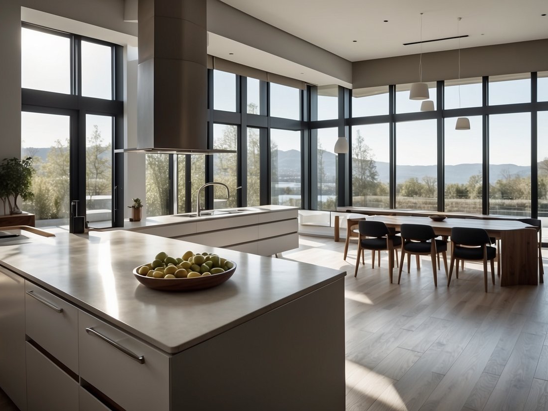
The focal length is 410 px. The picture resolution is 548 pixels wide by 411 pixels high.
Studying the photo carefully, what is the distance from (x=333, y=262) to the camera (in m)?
6.39

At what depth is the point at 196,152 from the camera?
13.6 ft

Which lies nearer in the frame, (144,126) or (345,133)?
(144,126)

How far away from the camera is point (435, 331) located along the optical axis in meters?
3.54

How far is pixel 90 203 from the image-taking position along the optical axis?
18.8 feet

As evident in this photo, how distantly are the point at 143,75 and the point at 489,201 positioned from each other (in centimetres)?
676

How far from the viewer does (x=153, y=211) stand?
256 inches

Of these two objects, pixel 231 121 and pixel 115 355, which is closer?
pixel 115 355

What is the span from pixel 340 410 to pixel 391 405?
0.50 metres

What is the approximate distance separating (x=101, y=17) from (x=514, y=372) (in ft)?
17.8

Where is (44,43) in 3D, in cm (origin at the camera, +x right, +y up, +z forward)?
(-285, 202, 516)

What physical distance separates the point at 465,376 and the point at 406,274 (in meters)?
2.98

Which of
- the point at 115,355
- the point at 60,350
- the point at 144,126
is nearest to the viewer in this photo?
the point at 115,355

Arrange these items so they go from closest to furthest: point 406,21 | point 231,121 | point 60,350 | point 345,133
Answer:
point 60,350, point 406,21, point 231,121, point 345,133

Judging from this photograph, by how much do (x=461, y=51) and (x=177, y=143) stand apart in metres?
6.49

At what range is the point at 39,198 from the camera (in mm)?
5228

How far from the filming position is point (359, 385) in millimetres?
2658

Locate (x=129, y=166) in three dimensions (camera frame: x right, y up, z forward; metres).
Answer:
(-2.07, 0.56, 5.92)

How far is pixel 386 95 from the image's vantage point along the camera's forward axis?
8.69m

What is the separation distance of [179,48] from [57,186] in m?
2.81

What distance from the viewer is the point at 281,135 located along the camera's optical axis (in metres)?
8.97

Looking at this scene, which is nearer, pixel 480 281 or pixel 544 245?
pixel 480 281

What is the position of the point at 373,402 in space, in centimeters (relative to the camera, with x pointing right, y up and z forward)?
(59, -118, 245)
